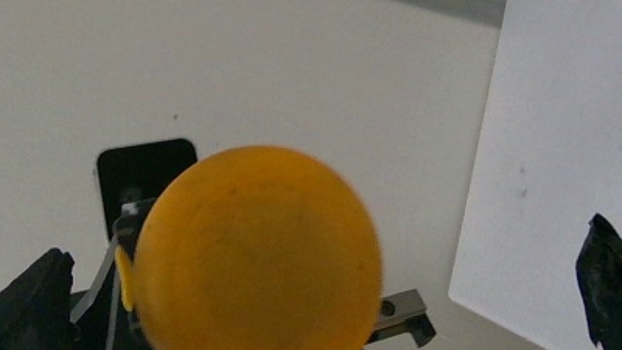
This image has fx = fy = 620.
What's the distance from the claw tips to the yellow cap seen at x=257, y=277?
0.6 in.
